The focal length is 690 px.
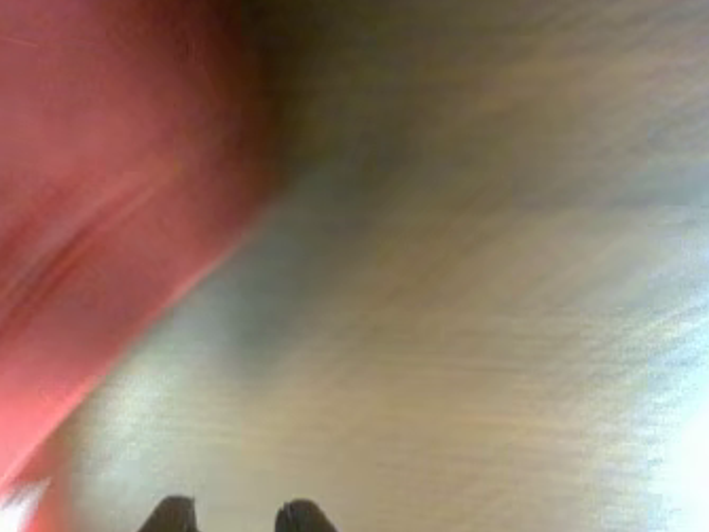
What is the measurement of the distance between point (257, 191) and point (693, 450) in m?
0.068

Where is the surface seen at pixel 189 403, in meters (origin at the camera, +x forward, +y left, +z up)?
(0.119, 0.029, -0.024)

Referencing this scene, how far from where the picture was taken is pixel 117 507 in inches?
5.26

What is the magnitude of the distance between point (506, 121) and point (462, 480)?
5.7 cm

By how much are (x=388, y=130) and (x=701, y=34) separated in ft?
0.112

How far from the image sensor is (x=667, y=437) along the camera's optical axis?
100mm

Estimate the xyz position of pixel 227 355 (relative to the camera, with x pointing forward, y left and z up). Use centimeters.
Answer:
(11.2, 2.1, -1.5)

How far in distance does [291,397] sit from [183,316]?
0.073ft

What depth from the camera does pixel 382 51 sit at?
0.282ft

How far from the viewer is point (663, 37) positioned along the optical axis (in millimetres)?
80

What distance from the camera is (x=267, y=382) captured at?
0.113 m

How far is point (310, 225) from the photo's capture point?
99 millimetres

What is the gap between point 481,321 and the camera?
0.325 feet

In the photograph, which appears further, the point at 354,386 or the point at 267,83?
the point at 354,386

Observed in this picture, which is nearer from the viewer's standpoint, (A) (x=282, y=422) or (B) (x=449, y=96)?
(B) (x=449, y=96)

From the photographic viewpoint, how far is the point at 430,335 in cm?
10.2

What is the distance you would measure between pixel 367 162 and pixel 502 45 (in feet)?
0.070

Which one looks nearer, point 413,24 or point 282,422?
point 413,24

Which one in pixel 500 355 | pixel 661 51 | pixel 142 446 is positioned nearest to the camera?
pixel 661 51

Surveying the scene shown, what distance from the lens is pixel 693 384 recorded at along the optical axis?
9.6 centimetres

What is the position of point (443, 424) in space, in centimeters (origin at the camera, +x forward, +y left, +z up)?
(10.8, -1.3, -2.4)

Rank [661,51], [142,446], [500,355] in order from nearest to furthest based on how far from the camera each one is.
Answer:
[661,51] < [500,355] < [142,446]
